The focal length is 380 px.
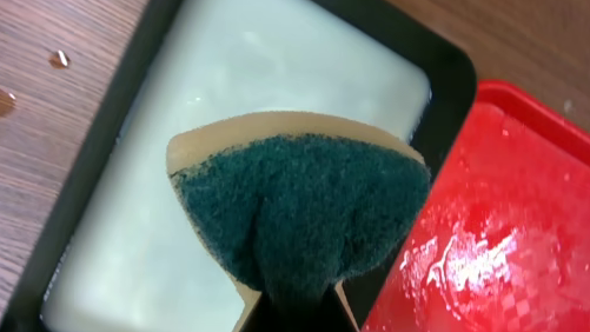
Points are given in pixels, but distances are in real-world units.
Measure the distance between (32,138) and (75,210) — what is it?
0.162 feet

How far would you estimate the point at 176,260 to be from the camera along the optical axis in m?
0.243

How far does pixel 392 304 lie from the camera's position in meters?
0.281

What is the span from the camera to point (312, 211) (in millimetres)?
77

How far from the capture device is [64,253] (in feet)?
0.742

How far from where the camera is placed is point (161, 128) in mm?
231

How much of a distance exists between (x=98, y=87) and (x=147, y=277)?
119 mm

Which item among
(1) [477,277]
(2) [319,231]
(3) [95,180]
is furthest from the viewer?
(1) [477,277]

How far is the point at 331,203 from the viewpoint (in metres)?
0.078

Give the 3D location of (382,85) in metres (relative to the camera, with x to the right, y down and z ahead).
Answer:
(0.058, -0.054, 0.256)

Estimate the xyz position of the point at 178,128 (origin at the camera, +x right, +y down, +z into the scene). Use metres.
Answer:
(-0.070, -0.022, 0.233)

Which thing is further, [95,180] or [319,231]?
[95,180]

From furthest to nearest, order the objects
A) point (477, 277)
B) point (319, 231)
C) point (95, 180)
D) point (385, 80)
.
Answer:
1. point (477, 277)
2. point (385, 80)
3. point (95, 180)
4. point (319, 231)

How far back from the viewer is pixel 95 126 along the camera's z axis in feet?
0.626

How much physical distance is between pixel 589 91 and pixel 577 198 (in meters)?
0.086

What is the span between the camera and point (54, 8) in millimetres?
214

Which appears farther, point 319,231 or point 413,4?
point 413,4

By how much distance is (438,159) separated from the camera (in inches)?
9.24

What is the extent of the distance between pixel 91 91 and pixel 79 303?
0.128m

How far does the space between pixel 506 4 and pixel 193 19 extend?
221 mm

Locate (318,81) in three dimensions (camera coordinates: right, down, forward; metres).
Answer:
(0.015, -0.054, 0.247)

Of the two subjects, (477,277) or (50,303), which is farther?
(477,277)

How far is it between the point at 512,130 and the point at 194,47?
0.767ft
